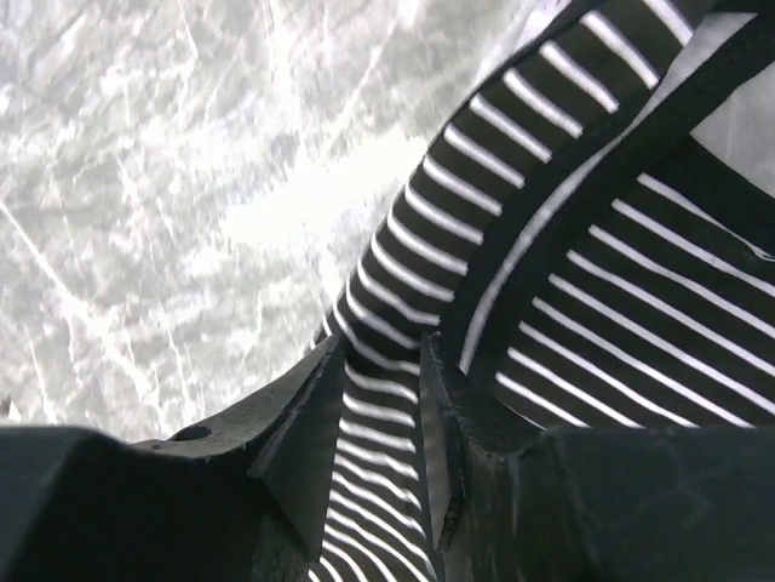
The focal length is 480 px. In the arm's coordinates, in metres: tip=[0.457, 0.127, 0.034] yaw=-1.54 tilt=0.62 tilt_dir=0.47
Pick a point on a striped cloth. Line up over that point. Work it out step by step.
Striped cloth: pixel (647, 327)
Spot straight below the gripper: (383, 343)
Offset right in the picture: about 0.076 m
Offset up in the picture: about 0.011 m
Picture right, in the arm's axes = (cos(yaw), sin(yaw)) = (cos(-1.54), sin(-1.54)) = (0.031, -1.000)
Picture up, in the arm's axes = (-sin(yaw), cos(yaw)) = (1.000, 0.031)
Move = offset right * picture right + offset up * picture up = 0.076 * (0.031, -1.000) + 0.011 * (1.000, 0.031) = (0.013, -0.076) m
Target = tip + move = (0.457, 0.127) + (0.013, -0.076) = (0.470, 0.051) m
Distance to move = sqrt(0.013^2 + (-0.076)^2) = 0.077 m
Already lined up (within 0.02 m)? 0.077 >= 0.02, so no
